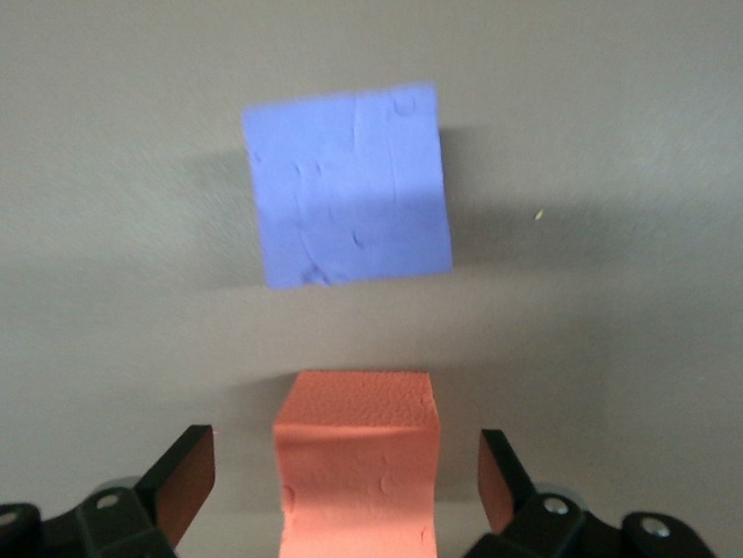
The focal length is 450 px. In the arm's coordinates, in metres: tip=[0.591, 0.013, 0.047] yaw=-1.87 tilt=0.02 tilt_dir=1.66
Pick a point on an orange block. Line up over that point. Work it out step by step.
Orange block: pixel (356, 436)
Where the gripper would land: (346, 454)
Error right in the picture: about 0.005 m
Error up in the picture: about 0.010 m
Picture right, in the arm's axes = (cos(yaw), sin(yaw)) = (cos(-1.87), sin(-1.87)) = (-0.295, -0.956)
Picture up, in the arm's axes = (-sin(yaw), cos(yaw)) = (0.956, -0.295)
Move = error right * picture right + error up * picture up = 0.005 * (-0.295, -0.956) + 0.010 * (0.956, -0.295) = (0.008, -0.008) m
New position = tip + move = (0.591, 0.013) + (0.008, -0.008) = (0.599, 0.005) m
Length of the move = sqrt(0.008^2 + (-0.008)^2) = 0.011 m
Lined up before the move (within 0.02 m)? 0.011 < 0.02, so yes
